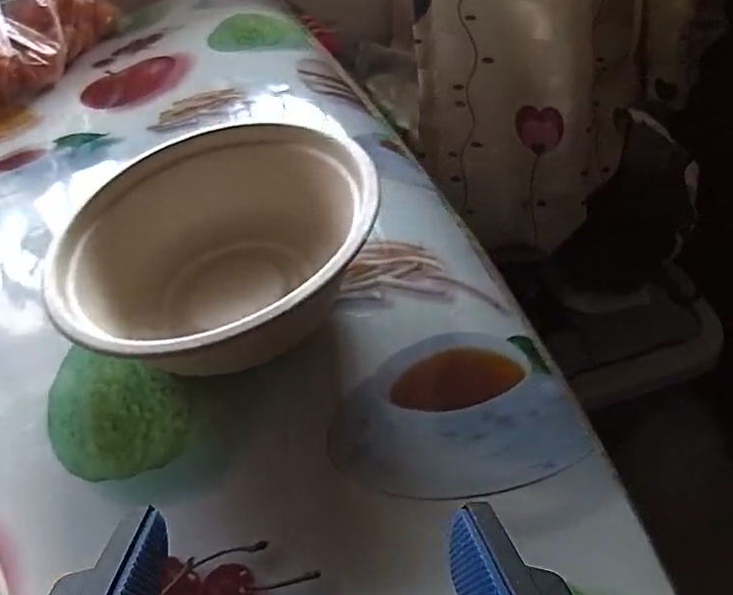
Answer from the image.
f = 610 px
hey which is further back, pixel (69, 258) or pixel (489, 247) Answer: pixel (489, 247)
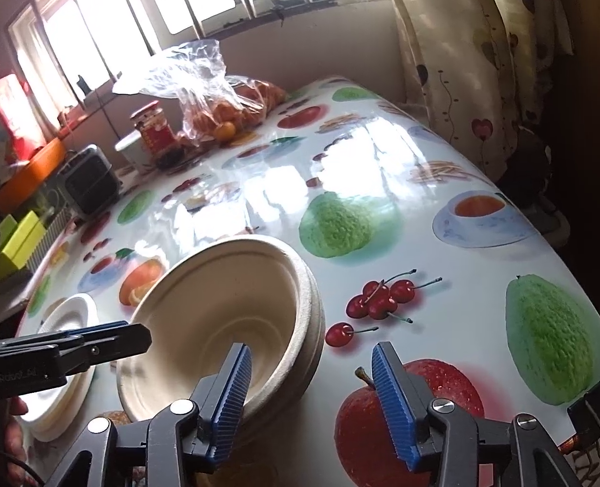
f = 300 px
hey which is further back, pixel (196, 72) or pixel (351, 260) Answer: pixel (196, 72)
